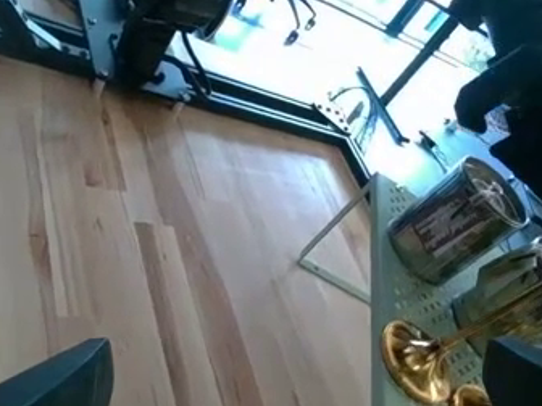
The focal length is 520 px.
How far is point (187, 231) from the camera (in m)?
0.571
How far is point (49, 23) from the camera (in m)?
0.633
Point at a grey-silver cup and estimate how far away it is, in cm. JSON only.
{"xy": [463, 218], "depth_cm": 42.1}
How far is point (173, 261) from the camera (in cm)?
53.3
